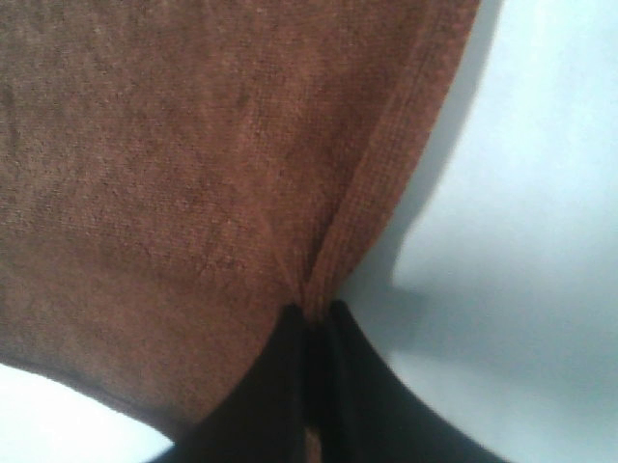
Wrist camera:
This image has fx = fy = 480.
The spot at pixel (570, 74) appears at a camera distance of 98 millimetres.
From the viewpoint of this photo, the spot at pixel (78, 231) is 175 millimetres away.
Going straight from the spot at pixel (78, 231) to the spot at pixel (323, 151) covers 101 millimetres.
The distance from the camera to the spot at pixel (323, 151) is 127 millimetres.
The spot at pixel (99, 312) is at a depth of 177 millimetres.
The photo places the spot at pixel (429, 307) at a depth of 122 millimetres.
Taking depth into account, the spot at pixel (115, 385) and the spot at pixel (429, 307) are 125 millimetres apart.
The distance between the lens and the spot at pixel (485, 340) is 117 millimetres.
